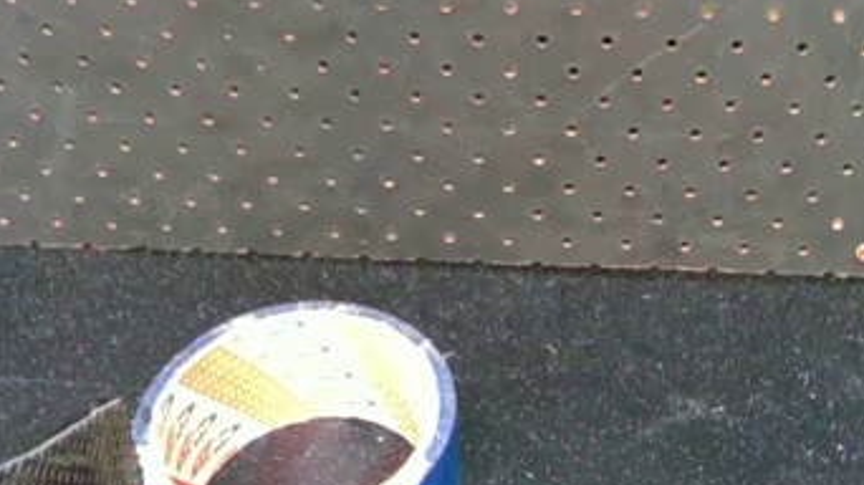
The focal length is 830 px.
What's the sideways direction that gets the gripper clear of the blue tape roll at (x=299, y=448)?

right

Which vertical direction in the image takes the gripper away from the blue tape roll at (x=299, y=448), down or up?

up

